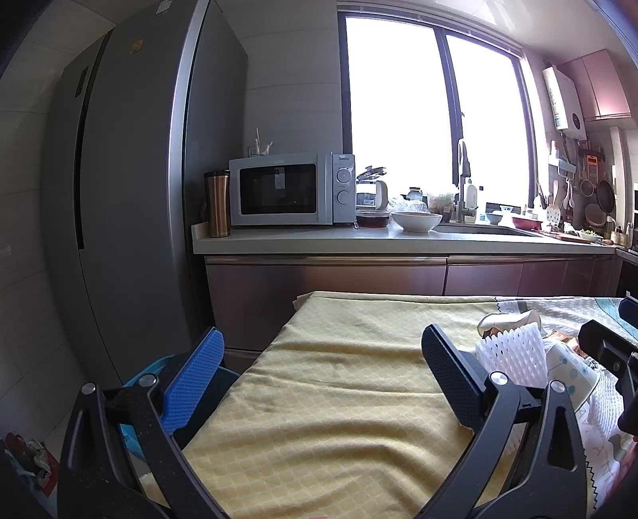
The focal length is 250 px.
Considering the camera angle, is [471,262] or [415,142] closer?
[471,262]

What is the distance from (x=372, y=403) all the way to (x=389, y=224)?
2.542 ft

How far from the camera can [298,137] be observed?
3.612 ft

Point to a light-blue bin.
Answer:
(132, 435)

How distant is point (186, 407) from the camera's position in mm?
68

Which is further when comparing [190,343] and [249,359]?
[249,359]

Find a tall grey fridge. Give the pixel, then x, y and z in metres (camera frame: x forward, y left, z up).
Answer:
(132,200), at (0.535, 0.543, 0.167)

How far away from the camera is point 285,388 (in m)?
0.236

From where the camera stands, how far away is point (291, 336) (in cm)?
33.3

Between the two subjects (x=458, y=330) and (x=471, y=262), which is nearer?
(x=458, y=330)

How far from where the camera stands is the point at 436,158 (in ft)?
3.972

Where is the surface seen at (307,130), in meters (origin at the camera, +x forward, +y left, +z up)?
(1.093, 0.071, 0.627)

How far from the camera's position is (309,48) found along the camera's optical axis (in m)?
0.967

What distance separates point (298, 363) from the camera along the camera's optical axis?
281 mm

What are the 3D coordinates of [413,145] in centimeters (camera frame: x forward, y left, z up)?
(120.2, -51.4, 62.9)

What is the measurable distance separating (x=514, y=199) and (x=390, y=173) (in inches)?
37.29

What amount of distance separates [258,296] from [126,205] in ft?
1.625

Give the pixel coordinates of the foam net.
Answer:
(512, 351)

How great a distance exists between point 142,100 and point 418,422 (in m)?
0.918

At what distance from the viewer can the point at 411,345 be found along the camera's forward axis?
310mm
